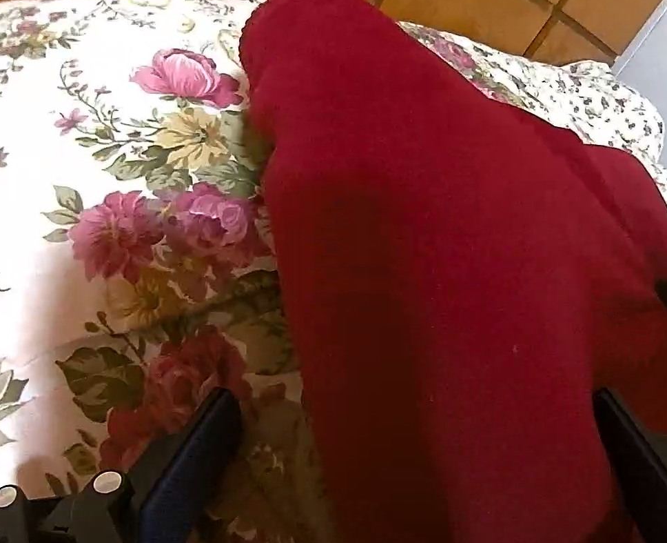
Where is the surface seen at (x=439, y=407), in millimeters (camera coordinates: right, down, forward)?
(22, 29, 86)

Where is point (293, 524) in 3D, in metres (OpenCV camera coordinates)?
(-0.013, 0.065, 0.096)

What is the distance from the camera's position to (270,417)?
0.373ft

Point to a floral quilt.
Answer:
(36,202)

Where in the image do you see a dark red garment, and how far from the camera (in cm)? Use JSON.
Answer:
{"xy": [448, 264], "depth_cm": 9.9}

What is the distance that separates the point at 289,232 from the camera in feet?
0.371

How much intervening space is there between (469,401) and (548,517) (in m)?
0.034

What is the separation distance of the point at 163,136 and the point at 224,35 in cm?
13.9

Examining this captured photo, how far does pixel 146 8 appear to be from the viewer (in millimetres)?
256

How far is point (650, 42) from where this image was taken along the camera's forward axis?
759 mm

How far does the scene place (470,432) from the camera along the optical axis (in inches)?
3.27

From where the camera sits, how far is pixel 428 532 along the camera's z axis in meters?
0.078

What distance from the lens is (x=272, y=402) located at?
117 millimetres

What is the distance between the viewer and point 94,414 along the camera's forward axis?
0.098 m

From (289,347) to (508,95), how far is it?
476 millimetres

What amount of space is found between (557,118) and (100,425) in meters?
0.618

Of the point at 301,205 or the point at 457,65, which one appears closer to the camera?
the point at 301,205

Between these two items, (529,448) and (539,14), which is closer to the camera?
(529,448)

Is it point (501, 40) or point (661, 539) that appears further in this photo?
point (501, 40)
